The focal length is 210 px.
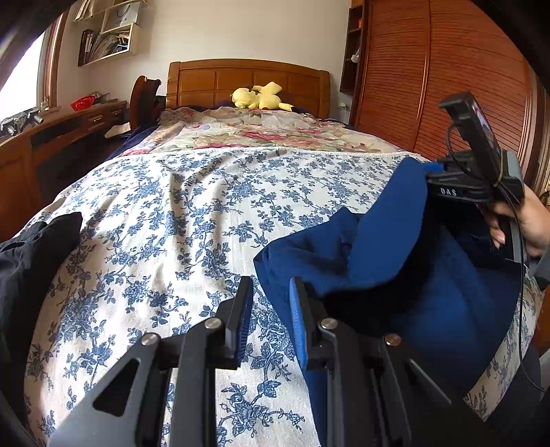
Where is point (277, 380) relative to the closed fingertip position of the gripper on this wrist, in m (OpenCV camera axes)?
(0.003, 0.082, 0.002)

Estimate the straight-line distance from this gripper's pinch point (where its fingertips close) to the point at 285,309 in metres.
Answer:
0.06

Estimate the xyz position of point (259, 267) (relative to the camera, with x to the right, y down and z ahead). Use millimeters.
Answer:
(-15, 43, 230)

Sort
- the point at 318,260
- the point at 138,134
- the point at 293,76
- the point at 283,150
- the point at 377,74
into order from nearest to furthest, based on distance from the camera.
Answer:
the point at 318,260, the point at 283,150, the point at 138,134, the point at 377,74, the point at 293,76

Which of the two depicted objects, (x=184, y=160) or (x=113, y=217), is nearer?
(x=113, y=217)

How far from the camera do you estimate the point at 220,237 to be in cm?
28.8

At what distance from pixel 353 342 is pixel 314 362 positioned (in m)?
0.02

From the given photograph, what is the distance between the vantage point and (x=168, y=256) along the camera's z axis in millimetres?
241

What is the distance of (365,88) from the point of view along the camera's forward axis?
1.33 metres

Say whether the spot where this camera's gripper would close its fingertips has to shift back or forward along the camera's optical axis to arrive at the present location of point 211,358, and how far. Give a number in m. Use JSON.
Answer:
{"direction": "back", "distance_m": 0.070}

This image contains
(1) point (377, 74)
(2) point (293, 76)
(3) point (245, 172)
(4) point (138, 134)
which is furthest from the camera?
(2) point (293, 76)

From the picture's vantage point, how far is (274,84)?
1.42m

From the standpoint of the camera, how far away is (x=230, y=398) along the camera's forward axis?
0.377 ft

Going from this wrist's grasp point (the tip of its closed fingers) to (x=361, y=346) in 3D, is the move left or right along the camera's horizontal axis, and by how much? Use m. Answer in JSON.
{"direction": "right", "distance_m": 0.035}

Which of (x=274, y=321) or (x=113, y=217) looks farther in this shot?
(x=113, y=217)

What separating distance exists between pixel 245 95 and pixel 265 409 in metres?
1.71

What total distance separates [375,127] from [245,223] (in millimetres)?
1497

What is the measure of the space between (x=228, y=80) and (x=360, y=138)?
1211mm

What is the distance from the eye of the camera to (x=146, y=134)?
0.83 metres

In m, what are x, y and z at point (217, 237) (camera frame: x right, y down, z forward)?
(-0.077, 0.013, 0.283)

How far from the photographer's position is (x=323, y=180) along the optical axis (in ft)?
1.69

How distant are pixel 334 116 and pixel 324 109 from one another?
0.23m

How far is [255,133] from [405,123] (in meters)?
0.95

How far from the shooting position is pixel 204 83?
1387 mm

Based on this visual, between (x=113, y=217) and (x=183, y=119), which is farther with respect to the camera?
(x=183, y=119)

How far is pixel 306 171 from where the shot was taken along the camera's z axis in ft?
1.82

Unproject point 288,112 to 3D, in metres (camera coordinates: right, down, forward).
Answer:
(0.116, -0.887, 1.439)
